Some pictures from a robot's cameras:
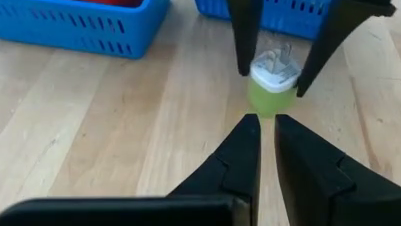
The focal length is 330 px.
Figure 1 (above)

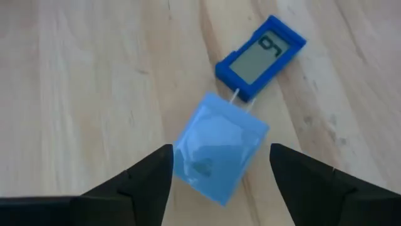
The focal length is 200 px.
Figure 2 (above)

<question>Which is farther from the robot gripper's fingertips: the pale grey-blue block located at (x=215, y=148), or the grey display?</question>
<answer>grey display</answer>
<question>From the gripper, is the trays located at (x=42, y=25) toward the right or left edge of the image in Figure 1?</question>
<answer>left</answer>
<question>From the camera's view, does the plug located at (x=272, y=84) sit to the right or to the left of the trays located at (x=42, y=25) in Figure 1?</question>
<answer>right</answer>
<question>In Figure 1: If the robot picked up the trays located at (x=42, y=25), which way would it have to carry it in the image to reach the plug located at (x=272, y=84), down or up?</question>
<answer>down</answer>
